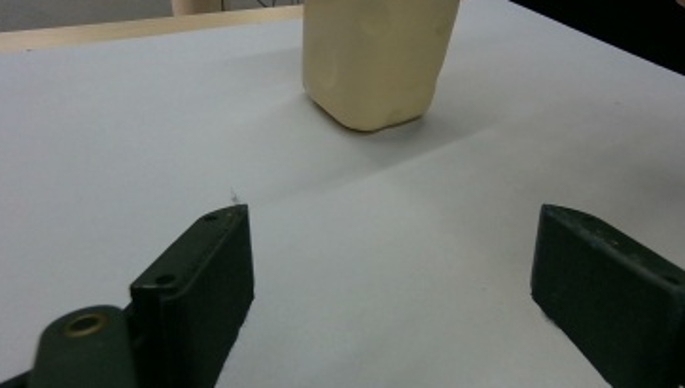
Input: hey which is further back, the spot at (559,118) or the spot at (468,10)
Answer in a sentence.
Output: I think the spot at (468,10).
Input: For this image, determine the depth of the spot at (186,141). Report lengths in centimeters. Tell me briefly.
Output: Looks like 27.7 cm.
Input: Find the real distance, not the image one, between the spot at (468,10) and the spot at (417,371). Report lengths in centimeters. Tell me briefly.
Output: Somewhere around 55.3 cm.
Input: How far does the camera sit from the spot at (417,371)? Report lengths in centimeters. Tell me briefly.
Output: About 17.4 cm from the camera.
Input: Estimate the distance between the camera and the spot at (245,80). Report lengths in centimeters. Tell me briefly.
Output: Estimated at 34.7 cm.
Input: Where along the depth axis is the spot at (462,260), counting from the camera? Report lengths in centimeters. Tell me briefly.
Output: 22.4 cm, roughly.
